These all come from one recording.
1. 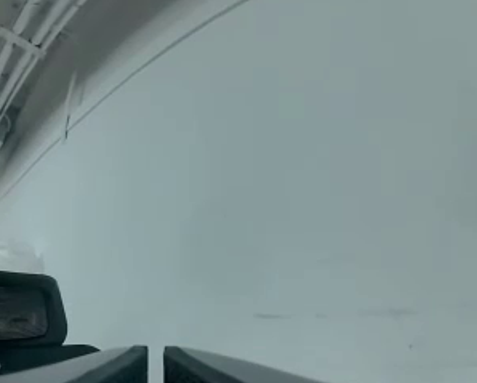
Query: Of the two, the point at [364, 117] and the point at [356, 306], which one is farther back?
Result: point at [364, 117]
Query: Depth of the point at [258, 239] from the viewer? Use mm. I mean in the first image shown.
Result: 598
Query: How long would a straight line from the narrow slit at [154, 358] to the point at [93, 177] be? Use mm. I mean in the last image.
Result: 879
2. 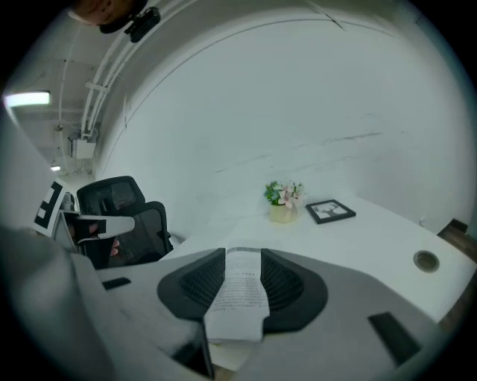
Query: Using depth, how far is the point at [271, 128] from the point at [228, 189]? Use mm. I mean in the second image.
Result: 415
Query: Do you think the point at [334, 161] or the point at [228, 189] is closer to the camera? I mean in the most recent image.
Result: point at [334, 161]
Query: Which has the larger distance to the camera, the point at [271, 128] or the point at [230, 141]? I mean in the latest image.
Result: point at [230, 141]
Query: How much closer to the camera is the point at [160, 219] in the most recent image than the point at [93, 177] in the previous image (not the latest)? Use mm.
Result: 499
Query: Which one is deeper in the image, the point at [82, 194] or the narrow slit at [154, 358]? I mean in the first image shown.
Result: point at [82, 194]
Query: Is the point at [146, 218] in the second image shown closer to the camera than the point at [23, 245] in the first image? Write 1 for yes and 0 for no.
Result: 1
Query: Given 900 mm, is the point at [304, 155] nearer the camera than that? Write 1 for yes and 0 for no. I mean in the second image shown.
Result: 1
